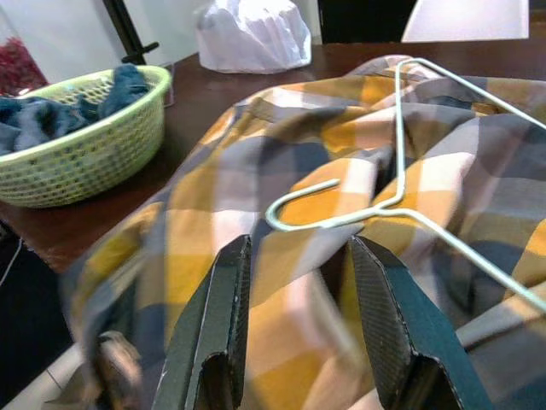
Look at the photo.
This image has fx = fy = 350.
how much farther pixel x=139, y=83 is than pixel x=21, y=207 - 6.0 cm.
camera-to-pixel x=98, y=335 distance - 18.7 cm.
pixel x=374, y=84 or pixel x=92, y=353 farther away - Pixel x=374, y=84.
measured depth of pixel x=451, y=377 - 6.0 cm.
pixel x=497, y=135 depth value - 21.4 cm.
real distance pixel x=374, y=84 to pixel x=451, y=377 - 27.9 cm.
